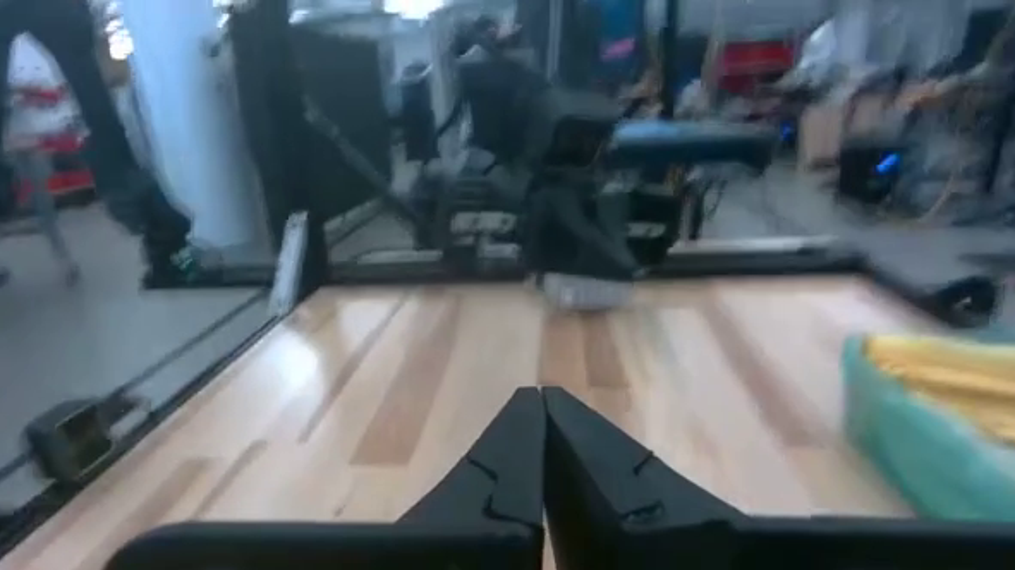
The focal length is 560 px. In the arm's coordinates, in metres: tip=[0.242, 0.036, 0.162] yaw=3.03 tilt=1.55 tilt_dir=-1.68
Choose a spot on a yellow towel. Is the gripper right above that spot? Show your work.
Yellow towel: pixel (971, 376)
Spot straight below the gripper: below the picture
Gap right in the picture ≈ 0.297 m
Gap up in the picture ≈ 0.220 m
Picture right, in the arm's axes = (cos(yaw), sin(yaw)) = (cos(3.03), sin(3.03)) = (-0.994, 0.111)
Picture up, in the arm's axes = (-sin(yaw), cos(yaw)) = (-0.111, -0.994)
Move = gap right × picture right + gap up × picture up = 0.297 × (-0.994, 0.111) + 0.220 × (-0.111, -0.994) = (-0.320, -0.186) m
Goal = tip + move = (0.242, 0.036) + (-0.320, -0.186) = (-0.078, -0.150) m
Distance to move = √((-0.320)² + (-0.186)²) = 0.370 m
Lined up (within 0.02 m)? 0.370 ≥ 0.02, so no
